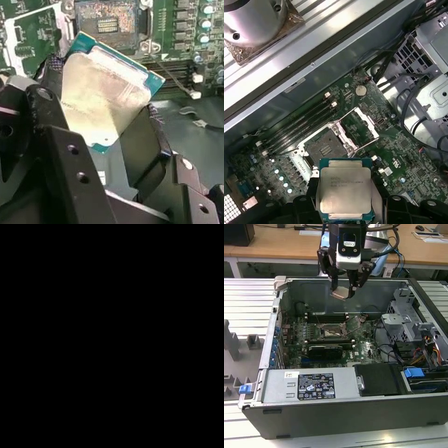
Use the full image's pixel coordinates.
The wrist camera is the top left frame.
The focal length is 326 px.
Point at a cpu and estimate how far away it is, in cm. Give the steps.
Position in the image: (103, 96)
Opposite edges: (62, 73), (134, 116)
Apparent size = √((134 - 62)² + (116 - 73)²) = 84 px
Actual size ≈ 3.9 cm
Depth = focal length · actual size / apparent size = 326 · 3.9 / 84 = 15.1 cm
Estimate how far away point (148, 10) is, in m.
0.299
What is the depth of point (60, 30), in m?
0.305
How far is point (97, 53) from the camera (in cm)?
13.6
